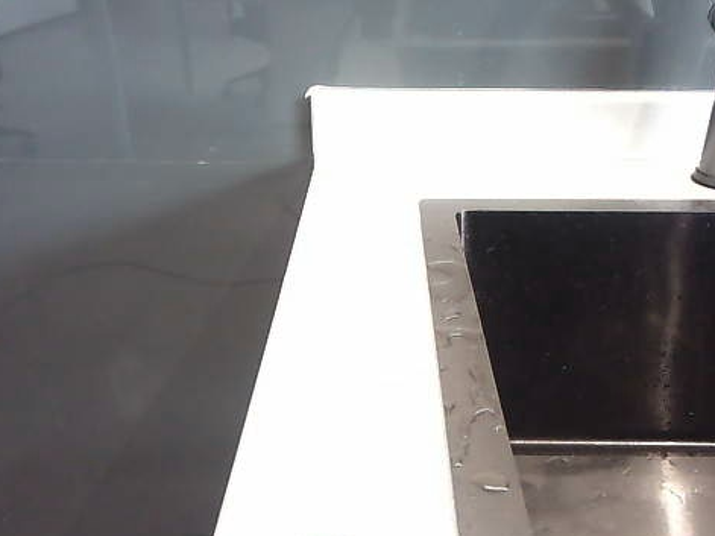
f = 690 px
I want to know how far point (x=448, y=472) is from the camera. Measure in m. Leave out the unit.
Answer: 0.243
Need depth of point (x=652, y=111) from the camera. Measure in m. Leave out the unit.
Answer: 0.577
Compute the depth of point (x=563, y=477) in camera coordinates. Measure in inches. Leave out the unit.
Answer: 21.2
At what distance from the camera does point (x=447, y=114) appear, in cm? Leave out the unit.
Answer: 59.1
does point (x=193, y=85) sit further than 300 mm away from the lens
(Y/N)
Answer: Y
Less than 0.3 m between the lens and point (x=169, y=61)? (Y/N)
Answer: N
